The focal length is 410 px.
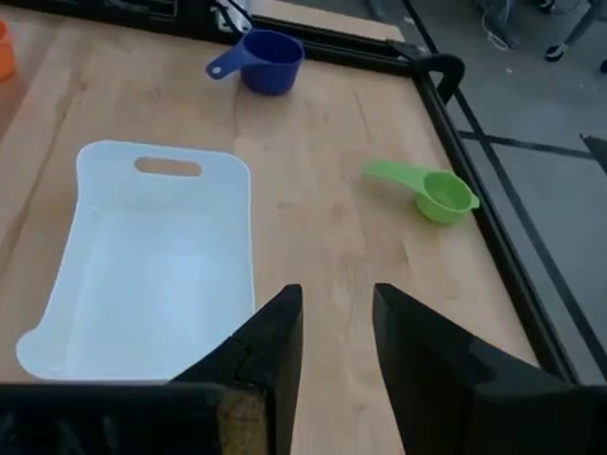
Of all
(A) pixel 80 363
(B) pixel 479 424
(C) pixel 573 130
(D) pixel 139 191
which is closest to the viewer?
(B) pixel 479 424

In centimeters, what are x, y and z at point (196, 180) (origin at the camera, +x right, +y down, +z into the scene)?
(-9.8, -4.3, 37.2)

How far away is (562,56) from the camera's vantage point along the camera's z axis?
3576 millimetres

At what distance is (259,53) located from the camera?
0.573 m

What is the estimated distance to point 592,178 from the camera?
2448mm

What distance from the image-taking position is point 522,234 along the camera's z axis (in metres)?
1.967

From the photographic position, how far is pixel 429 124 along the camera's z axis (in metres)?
0.626

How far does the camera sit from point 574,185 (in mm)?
2357

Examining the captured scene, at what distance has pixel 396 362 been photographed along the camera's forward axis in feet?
0.284

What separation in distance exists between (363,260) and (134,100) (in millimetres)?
333

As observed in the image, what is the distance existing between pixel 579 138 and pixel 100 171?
3162 millimetres

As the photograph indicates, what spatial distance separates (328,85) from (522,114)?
2.603 m

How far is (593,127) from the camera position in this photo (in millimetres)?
2883

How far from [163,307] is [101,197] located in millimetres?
114

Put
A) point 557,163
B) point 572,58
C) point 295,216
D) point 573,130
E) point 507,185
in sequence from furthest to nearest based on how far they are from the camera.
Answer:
point 572,58
point 573,130
point 557,163
point 507,185
point 295,216

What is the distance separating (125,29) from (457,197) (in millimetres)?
512

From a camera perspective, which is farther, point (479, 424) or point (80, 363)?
point (80, 363)

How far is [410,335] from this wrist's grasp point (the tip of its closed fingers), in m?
0.033

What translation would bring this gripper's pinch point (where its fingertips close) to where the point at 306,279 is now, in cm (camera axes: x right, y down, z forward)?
(-0.6, 3.2, 28.7)

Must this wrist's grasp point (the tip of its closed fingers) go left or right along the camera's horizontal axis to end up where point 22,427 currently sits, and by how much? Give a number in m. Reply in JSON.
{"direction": "left", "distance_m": 0.033}

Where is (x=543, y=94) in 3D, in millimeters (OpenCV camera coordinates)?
(1757, -979, 3009)

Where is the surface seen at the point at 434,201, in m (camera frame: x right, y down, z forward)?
(0.149, -0.029, 0.467)

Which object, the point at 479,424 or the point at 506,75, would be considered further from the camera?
the point at 506,75

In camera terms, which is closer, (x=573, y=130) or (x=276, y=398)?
(x=276, y=398)

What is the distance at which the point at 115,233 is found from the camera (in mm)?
368

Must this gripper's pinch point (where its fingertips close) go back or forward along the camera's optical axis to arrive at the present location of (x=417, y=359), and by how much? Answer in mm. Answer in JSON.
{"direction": "back", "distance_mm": 34}

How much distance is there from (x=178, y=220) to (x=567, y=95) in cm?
357.4
